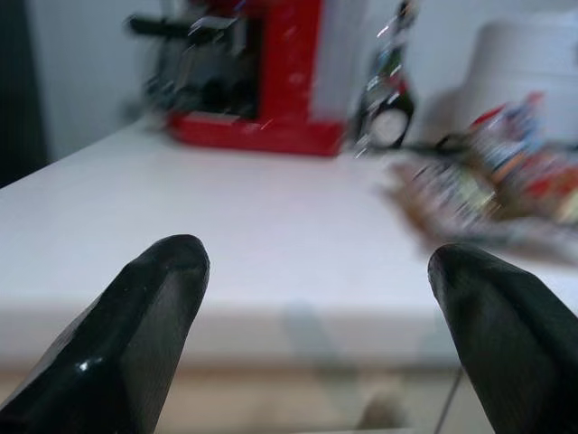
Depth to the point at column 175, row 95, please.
49.4cm
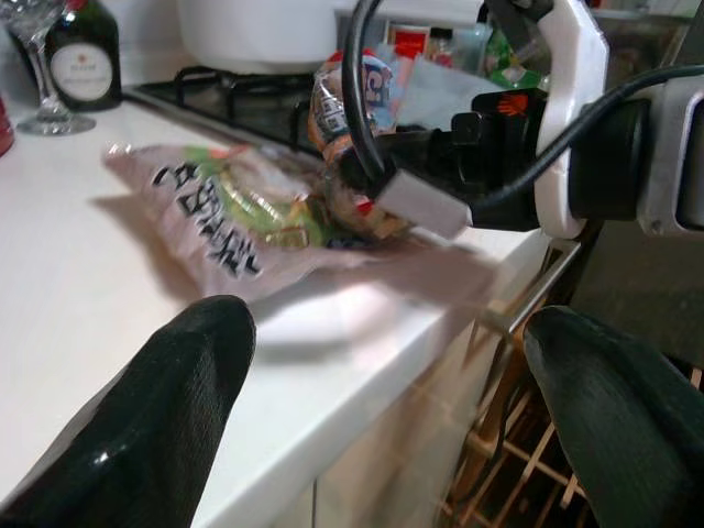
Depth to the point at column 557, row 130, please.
15.4cm
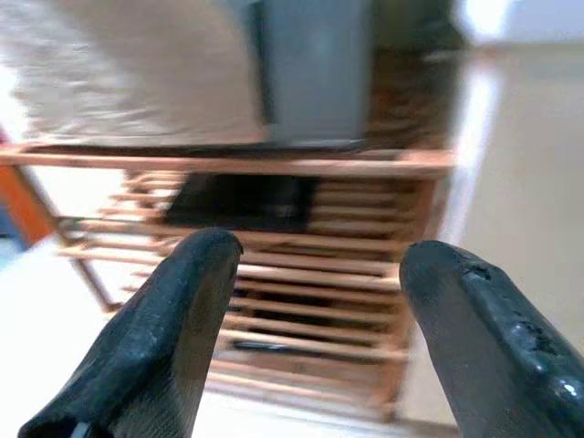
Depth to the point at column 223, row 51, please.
34.2cm
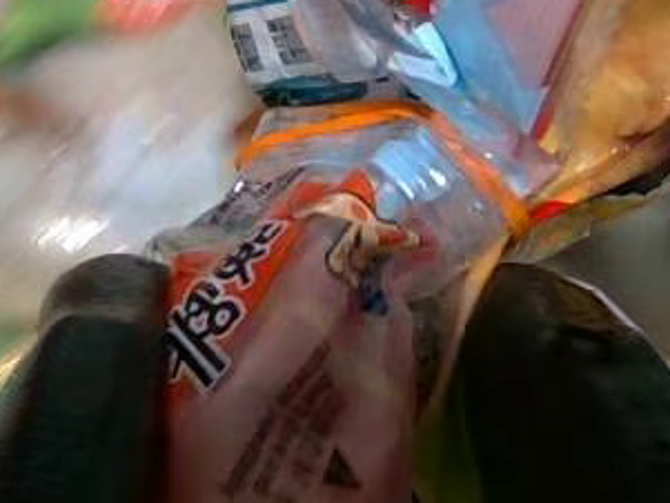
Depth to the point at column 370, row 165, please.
9.1cm
